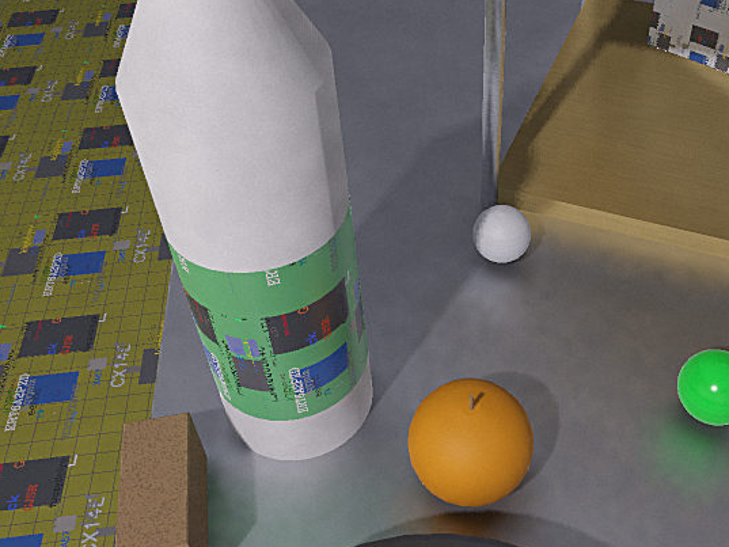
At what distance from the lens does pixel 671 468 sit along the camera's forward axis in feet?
1.50

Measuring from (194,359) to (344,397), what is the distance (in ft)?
0.41

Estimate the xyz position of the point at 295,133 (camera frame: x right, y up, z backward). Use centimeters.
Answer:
(-2.7, 5.5, -32.9)

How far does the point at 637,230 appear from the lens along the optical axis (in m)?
0.58

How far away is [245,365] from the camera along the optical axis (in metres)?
0.42

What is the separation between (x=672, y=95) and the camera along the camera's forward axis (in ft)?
2.19

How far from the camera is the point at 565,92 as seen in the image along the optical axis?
0.68m

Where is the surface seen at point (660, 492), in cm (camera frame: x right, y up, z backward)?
(16.1, -11.9, -44.8)

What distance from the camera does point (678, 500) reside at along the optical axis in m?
0.44

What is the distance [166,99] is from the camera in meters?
0.32

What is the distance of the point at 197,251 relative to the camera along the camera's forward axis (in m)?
0.37

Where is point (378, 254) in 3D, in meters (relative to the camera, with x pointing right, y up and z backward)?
(0.010, 0.014, -0.591)

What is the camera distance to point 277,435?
0.46 meters
